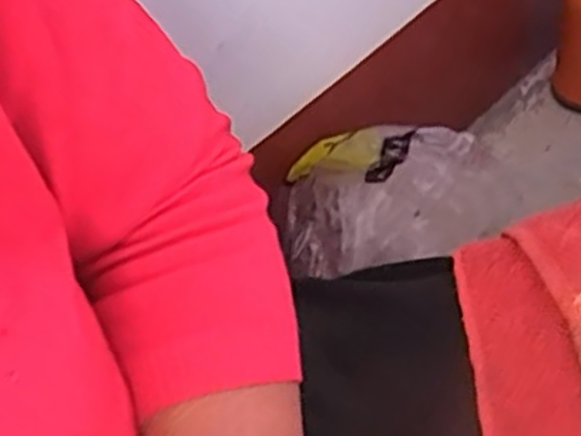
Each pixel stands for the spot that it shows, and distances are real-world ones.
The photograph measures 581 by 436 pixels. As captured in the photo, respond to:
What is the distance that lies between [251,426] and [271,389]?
0.057ft

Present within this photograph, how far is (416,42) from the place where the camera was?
2.393ft

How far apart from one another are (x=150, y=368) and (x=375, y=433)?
0.105 m

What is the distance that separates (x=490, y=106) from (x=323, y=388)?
61.9 centimetres

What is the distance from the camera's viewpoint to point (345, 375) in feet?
1.224

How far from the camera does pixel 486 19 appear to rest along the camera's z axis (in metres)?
0.815

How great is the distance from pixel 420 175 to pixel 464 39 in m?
0.217

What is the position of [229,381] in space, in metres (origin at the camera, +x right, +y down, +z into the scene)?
(-0.020, 0.058, 0.304)

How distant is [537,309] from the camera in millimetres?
324

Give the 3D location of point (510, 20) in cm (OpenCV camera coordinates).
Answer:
(22.7, -20.3, 85.2)

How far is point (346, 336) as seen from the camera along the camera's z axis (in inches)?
15.05

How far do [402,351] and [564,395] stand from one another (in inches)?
2.97

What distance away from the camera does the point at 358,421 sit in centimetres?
36.0

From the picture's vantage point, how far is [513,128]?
901 millimetres

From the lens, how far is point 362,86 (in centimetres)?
70.4

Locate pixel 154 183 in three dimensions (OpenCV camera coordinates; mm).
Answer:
(-48, -12, 317)

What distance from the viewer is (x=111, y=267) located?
1.031 feet
